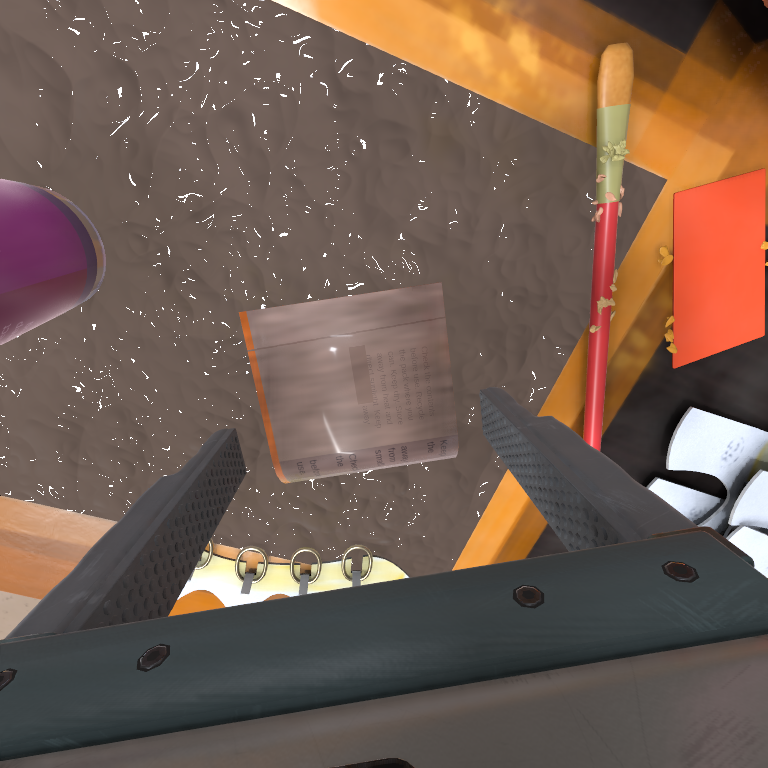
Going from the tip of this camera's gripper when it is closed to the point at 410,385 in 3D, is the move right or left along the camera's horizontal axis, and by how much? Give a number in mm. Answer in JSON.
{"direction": "right", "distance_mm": 24}

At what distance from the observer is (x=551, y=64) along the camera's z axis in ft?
0.590

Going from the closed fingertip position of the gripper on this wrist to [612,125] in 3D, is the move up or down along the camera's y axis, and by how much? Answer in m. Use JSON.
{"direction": "up", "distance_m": 0.133}

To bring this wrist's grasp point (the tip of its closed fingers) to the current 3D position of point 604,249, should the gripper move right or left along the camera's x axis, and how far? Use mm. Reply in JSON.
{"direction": "right", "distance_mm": 115}

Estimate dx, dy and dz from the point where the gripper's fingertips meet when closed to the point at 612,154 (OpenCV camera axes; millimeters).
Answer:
(110, -123, -21)

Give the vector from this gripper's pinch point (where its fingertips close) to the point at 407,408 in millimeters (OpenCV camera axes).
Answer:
(23, -10, 18)

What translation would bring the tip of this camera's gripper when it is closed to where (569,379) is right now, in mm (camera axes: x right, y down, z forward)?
(113, -25, 30)

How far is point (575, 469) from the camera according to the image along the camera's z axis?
12.0 centimetres

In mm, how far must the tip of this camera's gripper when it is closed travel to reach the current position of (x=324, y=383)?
33

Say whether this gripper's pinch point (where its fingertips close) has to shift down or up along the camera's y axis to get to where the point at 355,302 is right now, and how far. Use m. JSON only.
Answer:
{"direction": "up", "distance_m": 0.063}

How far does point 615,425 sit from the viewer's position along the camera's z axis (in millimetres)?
250

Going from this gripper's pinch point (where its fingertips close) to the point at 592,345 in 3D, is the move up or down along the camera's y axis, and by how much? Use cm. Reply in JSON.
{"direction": "up", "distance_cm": 4.3}

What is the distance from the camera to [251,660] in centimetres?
6.3

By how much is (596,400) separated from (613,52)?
156 millimetres

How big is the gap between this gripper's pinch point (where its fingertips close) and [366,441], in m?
0.022

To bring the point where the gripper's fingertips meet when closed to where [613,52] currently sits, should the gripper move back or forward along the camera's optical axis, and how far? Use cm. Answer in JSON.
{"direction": "back", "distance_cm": 3.2}

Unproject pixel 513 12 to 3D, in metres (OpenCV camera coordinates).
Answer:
(0.052, -0.149, 0.172)

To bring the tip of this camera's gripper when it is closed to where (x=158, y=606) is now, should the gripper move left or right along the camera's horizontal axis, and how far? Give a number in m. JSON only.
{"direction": "left", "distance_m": 0.052}
